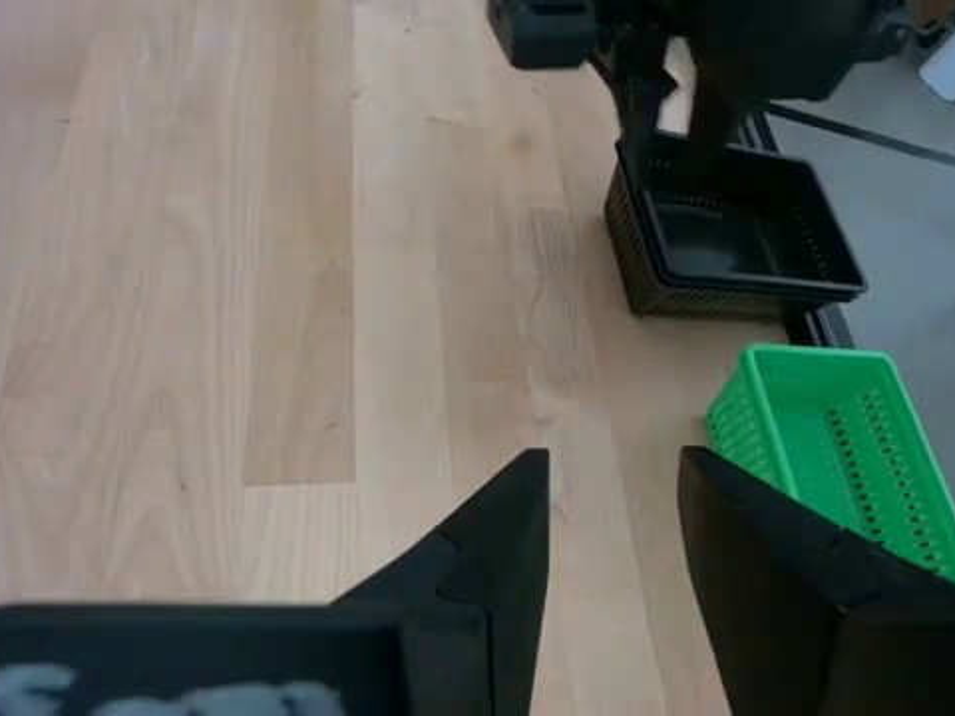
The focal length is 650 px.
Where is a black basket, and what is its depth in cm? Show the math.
Location: (731, 247)
Edge pixels: (607, 224), (839, 232)
Size in pixels = √((839 − 607)² + (232 − 224)²) = 232 px
Actual size ≈ 16.0 cm
Distance from the camera = focal length × actual size ÷ size in pixels = 650 × 16.0 ÷ 232 = 44.8 cm
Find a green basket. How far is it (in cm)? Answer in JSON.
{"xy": [814, 424], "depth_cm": 41.0}
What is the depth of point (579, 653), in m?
0.30
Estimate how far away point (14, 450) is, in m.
0.25
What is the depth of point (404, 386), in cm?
32.9
